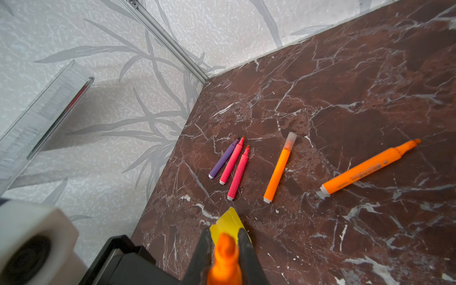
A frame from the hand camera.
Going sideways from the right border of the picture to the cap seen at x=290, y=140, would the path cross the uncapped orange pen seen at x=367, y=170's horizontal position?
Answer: yes
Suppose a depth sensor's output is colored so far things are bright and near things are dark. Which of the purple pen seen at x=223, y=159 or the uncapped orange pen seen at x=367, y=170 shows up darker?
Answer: the uncapped orange pen
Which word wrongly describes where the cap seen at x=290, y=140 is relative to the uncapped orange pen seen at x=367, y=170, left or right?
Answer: right
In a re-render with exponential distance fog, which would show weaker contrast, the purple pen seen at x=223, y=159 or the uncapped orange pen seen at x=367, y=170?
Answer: the purple pen
